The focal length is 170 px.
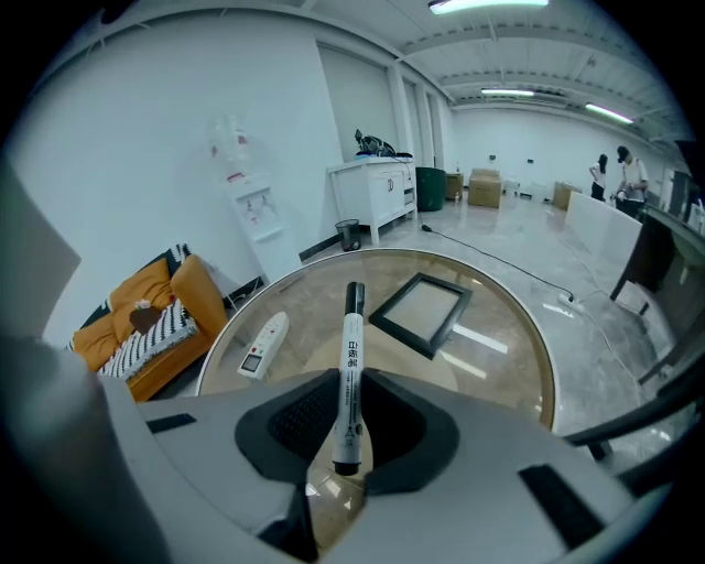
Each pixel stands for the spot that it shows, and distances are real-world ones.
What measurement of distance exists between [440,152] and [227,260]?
16.674ft

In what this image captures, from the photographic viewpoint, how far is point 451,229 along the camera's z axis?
5.578 feet

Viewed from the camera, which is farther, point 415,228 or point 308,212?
point 415,228

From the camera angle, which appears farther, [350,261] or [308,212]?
[308,212]

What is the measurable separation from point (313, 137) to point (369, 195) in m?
0.821

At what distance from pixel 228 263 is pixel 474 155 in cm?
638.9

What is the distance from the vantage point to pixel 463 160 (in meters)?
3.798

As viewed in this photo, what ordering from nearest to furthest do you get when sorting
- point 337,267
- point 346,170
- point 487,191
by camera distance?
1. point 337,267
2. point 346,170
3. point 487,191

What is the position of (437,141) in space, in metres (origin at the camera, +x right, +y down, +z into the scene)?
(2.175, -3.746, 3.159)

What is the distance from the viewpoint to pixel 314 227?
164.4 cm

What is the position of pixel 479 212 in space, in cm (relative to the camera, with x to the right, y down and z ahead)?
(203.5, -122.8, 215.6)

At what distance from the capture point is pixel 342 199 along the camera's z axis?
163.2 cm

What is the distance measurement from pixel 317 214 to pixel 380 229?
82.9cm

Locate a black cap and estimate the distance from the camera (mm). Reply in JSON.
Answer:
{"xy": [355, 297], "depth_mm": 142}

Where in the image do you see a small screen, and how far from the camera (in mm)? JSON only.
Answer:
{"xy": [255, 362], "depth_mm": 218}

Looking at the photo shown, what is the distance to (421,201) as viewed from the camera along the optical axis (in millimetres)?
2360

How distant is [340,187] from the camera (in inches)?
61.11

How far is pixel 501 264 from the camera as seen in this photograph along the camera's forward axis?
1.030m

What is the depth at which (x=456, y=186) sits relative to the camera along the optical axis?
268.8 cm
